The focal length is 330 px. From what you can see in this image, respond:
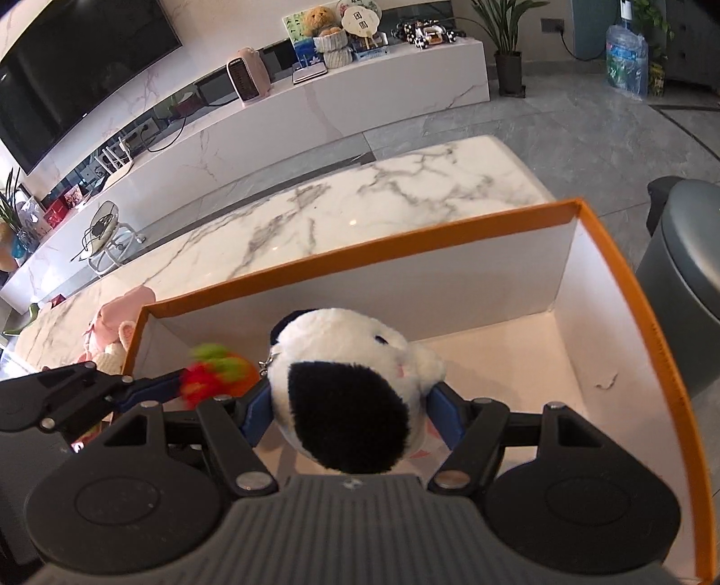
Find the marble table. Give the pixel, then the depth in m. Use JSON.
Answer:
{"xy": [360, 202], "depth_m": 0.385}

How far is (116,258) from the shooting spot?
1281mm

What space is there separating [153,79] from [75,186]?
83.1 centimetres

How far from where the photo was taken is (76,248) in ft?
4.68

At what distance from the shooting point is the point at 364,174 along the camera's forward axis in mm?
417

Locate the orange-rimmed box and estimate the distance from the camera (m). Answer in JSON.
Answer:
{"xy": [630, 288], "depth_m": 0.119}

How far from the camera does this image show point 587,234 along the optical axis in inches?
6.00

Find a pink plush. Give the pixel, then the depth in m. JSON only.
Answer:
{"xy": [114, 326], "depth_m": 0.287}

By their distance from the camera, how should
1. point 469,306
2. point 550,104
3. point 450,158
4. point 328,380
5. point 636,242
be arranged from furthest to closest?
point 550,104, point 636,242, point 450,158, point 469,306, point 328,380

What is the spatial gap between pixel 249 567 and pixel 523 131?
1.42 m

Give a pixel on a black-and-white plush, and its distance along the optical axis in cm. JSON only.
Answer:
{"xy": [346, 382], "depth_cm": 10.6}

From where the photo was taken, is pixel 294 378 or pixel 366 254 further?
pixel 366 254

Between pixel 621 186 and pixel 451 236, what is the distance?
1086 millimetres

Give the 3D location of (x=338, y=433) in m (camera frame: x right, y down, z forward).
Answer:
(-0.005, 0.043, 0.105)

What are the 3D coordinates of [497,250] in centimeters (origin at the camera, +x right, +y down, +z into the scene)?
(8.2, -3.0, 18.0)

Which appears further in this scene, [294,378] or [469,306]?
[469,306]

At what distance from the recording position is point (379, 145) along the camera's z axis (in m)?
1.23

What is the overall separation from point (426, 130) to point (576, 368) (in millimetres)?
1263

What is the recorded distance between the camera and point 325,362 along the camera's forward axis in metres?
0.11

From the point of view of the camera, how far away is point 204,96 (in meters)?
1.29

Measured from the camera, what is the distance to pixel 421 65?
1112 mm
